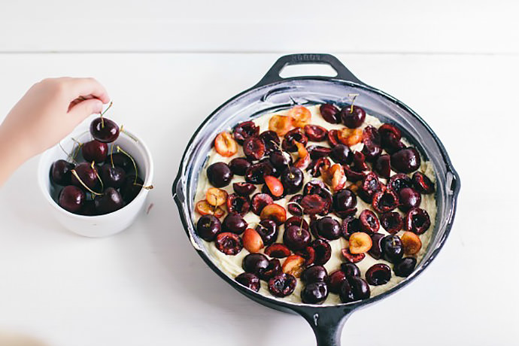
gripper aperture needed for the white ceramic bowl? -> 3.9 inches
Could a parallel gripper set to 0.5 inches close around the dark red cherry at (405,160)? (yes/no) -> no
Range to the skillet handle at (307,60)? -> 33.3 inches
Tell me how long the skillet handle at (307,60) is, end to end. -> 3.7 inches
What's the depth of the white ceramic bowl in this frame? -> 30.3 inches
